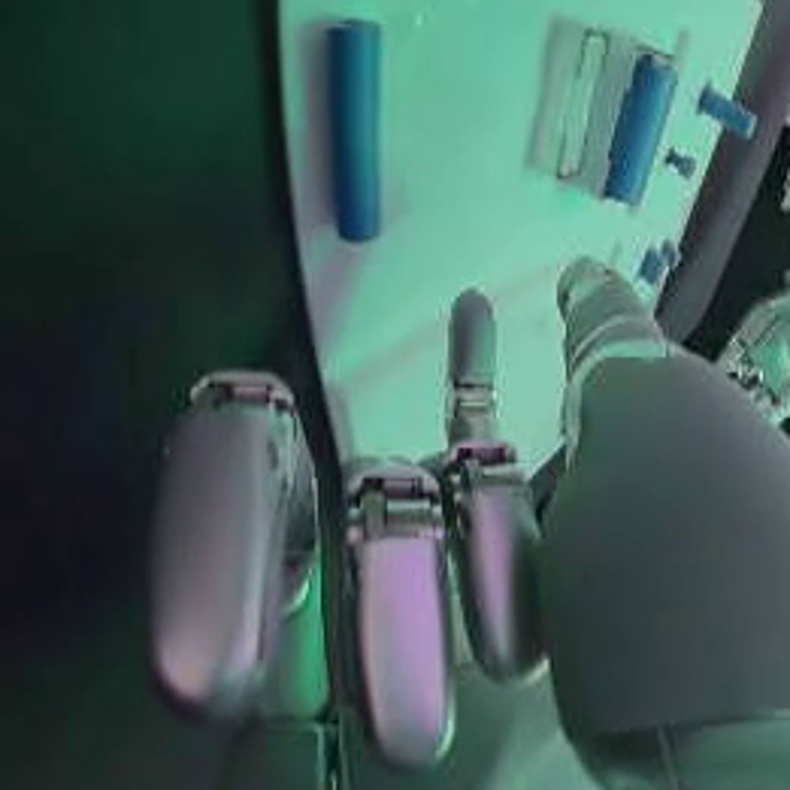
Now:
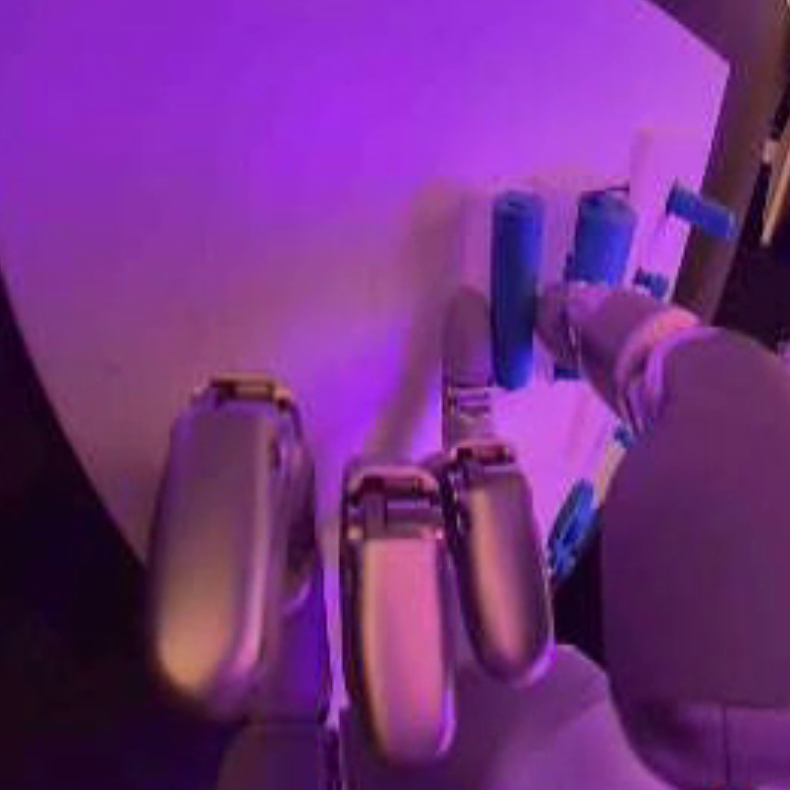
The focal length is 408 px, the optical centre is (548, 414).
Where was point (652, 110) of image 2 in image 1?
[692, 13]
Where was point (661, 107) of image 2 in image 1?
[699, 14]
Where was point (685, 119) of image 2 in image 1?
[719, 33]
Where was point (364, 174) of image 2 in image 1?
out of view
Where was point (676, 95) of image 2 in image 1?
[712, 9]
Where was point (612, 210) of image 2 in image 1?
[659, 63]
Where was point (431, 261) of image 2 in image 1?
[527, 59]
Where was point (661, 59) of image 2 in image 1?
out of view
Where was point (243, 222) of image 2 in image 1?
out of view
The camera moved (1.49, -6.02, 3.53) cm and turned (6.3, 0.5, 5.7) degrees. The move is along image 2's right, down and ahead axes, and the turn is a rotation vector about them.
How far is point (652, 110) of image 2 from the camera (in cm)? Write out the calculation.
In image 1: (692, 13)
Lens distortion: too large to triangulate
Depth by eye ≈ 19.1 cm
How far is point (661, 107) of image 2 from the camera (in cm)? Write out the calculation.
In image 1: (699, 14)
Lens distortion: too large to triangulate
Depth by eye ≈ 19.8 cm
